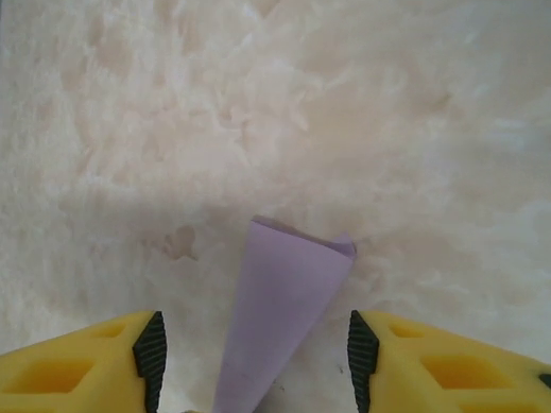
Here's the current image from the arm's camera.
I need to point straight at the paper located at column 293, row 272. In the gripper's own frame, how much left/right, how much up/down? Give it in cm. Move the gripper 2.4 centimeters to the right and 9.6 centimeters down.
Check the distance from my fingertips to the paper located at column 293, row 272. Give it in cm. My estimate: 17.1 centimeters.
